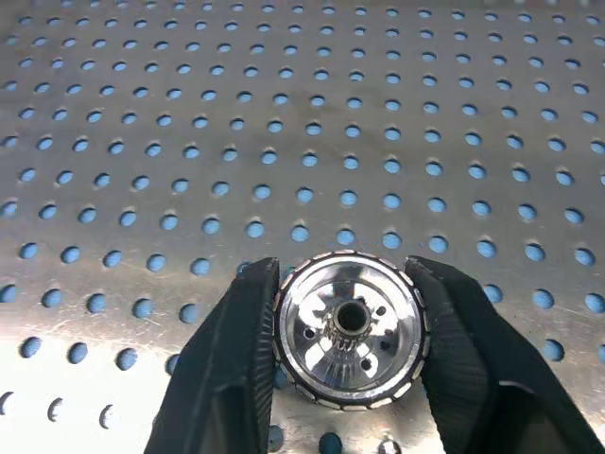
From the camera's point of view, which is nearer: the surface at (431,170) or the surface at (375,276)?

surface at (375,276)

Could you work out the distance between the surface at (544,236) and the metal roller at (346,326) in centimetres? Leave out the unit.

10

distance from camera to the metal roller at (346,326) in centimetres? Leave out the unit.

9

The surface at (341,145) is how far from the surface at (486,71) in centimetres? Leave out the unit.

9

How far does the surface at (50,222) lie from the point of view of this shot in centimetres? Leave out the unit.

15

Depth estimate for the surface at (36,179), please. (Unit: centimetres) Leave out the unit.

16

